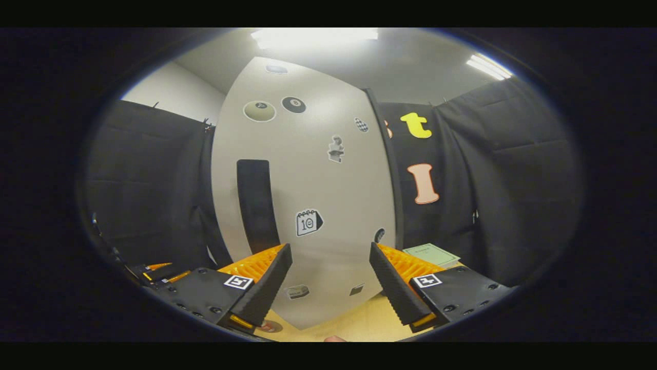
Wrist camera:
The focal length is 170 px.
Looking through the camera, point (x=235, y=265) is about 10.1 cm away.
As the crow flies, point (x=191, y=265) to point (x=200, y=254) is 13.5 cm.
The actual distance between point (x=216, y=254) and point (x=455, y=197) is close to 134.7 cm.
